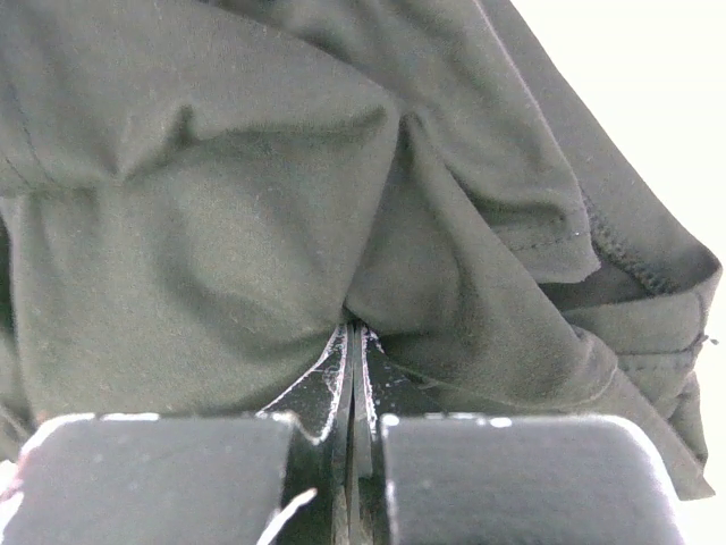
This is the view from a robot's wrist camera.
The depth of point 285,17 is 129 millimeters.
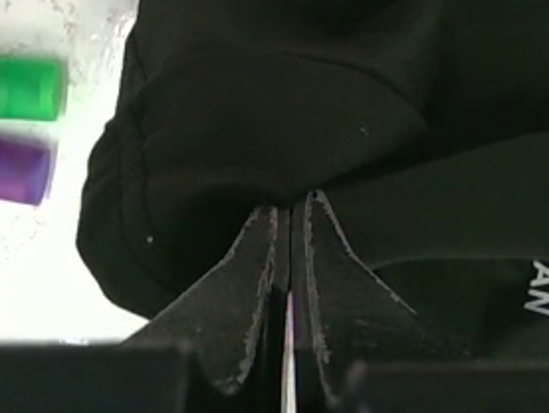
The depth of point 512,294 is 355 millimeters.
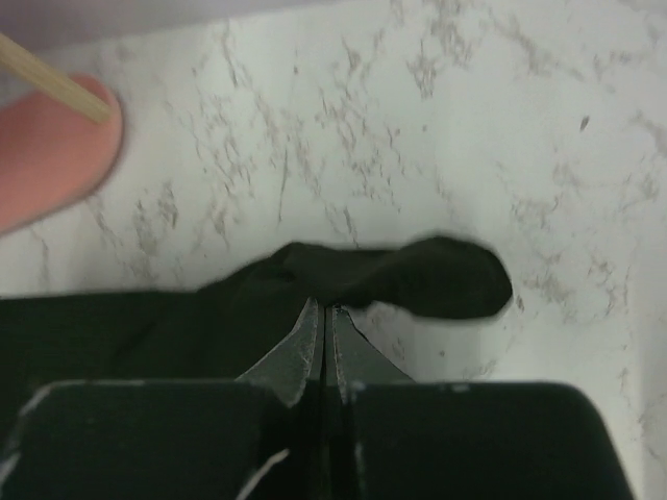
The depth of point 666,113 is 350 millimeters.
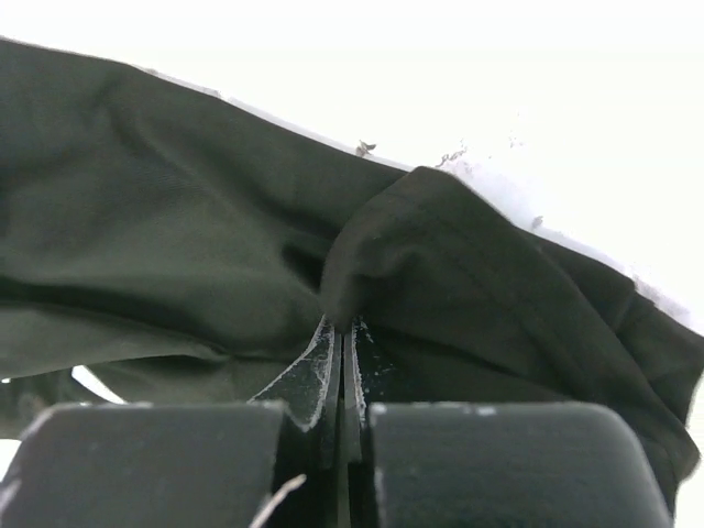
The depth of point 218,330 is 174 millimeters.
